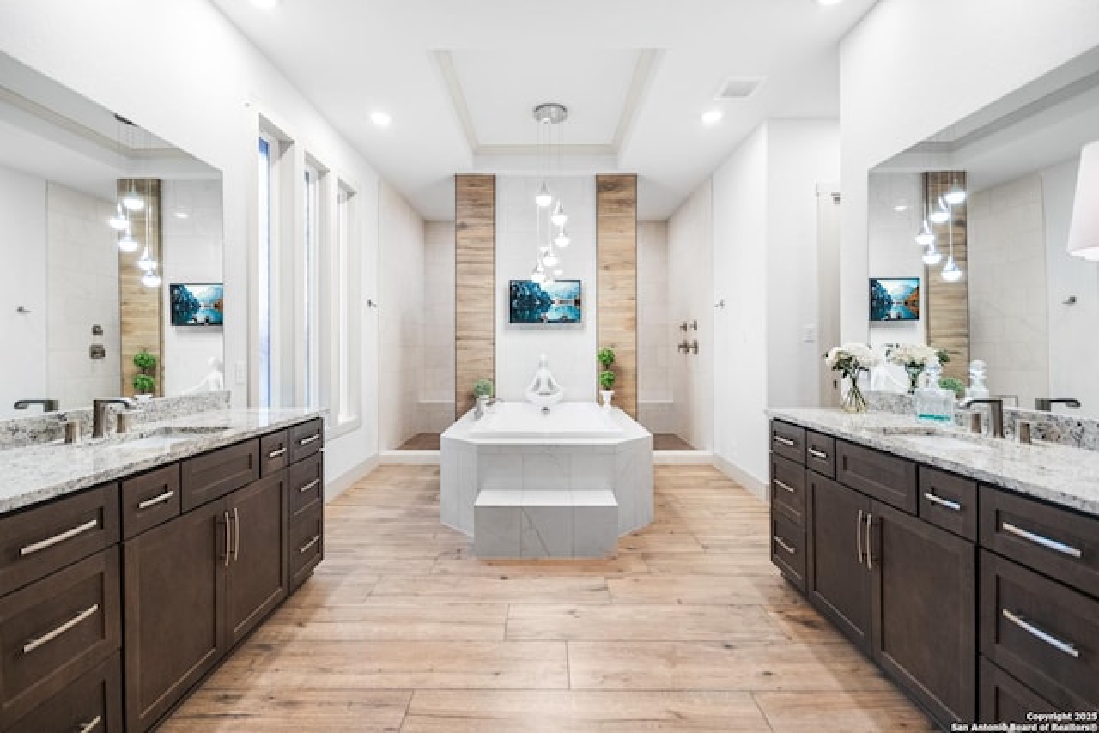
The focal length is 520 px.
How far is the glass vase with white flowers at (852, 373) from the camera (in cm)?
254.3
